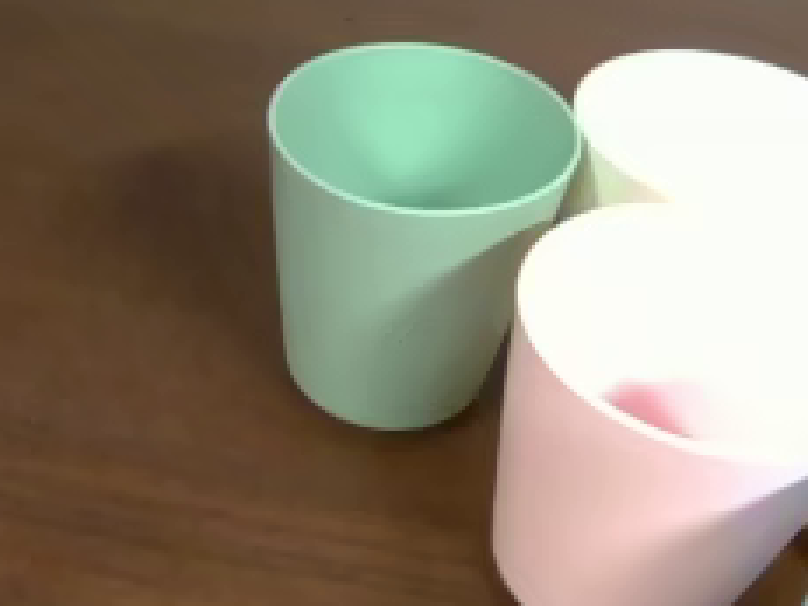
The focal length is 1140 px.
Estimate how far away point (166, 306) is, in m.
0.35
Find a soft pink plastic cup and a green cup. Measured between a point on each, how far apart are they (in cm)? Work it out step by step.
Soft pink plastic cup: at (711, 373), depth ≈ 27.0 cm
Green cup: at (421, 134), depth ≈ 31.1 cm
Offset across the image ≈ 9.1 cm
Depth offset = 31.1 - 27.0 = 4.1 cm
Distance = √(offset across the image² + depth offset²) = √(9.1² + 4.1²) = 10.0 cm
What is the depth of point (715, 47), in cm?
49.0
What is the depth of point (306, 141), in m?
0.29
